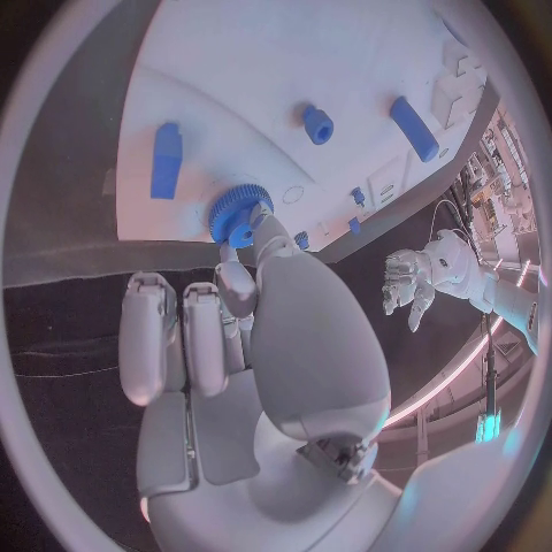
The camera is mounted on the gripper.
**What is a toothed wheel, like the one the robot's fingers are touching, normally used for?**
It is normally used to pass turning motion from one part of a machine to another.

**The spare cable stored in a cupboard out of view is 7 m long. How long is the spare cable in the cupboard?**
7 m

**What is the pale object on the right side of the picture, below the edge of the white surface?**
Another robot hand

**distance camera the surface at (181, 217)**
Maybe 11.2 cm.

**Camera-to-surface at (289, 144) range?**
7.9 cm.

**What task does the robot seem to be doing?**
The robot seems to be picking up or placing a blue gear on a white surface.

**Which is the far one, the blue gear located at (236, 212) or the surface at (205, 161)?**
It's the blue gear located at (236, 212).

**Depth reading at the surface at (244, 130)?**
I'd say 7.3 cm.

